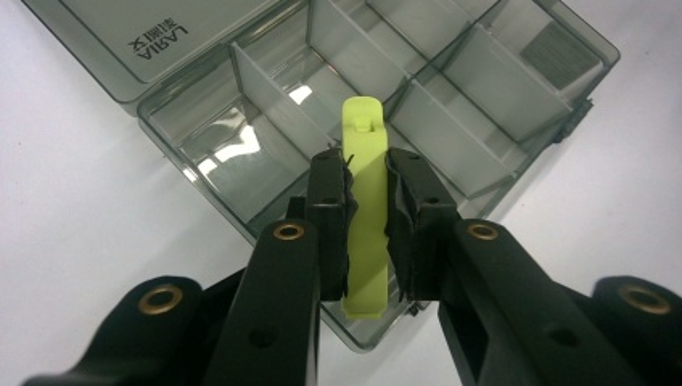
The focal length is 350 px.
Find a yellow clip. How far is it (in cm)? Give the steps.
Pixel: (365, 139)
Edge pixels: (365, 97), (365, 317)
Apparent size = 317 - 97 = 220 px
Actual size ~ 6.2 cm
Distance = focal length * actual size / apparent size = 350 * 6.2 / 220 = 9.9 cm
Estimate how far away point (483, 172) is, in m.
0.166
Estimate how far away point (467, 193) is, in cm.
18.8
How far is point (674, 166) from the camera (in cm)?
22.0
